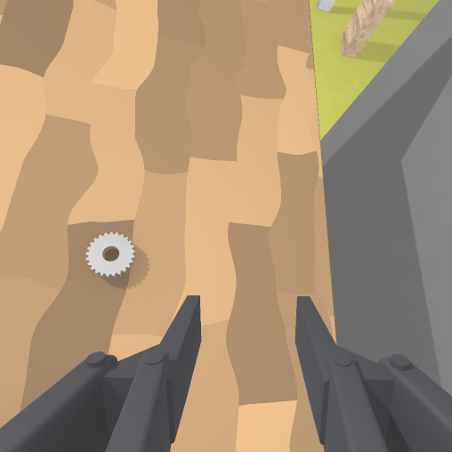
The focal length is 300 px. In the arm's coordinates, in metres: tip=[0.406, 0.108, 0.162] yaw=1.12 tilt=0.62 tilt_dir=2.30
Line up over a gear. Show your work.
Gear: at (105, 246)
Going straight down, the gripper lands at: (205, 323)
Offset right in the image ≈ -0.082 m
Offset up in the image ≈ 0.056 m
Image right, in the arm's axes = (cos(yaw), sin(yaw)) = (cos(1.12), sin(1.12)) = (0.436, 0.900)
Image up, in the arm's axes = (-sin(yaw), cos(yaw)) = (-0.900, 0.436)
Move = offset right × image right + offset up × image up = -0.082 × (0.436, 0.900) + 0.056 × (-0.900, 0.436) = (-0.086, -0.049) m
Goal = tip + move = (0.406, 0.108) + (-0.086, -0.049) = (0.320, 0.059) m
Distance to move = √((-0.086)² + (-0.049)²) = 0.099 m
Lined up before the move (within 0.02 m)? 0.099 ≥ 0.02, so no
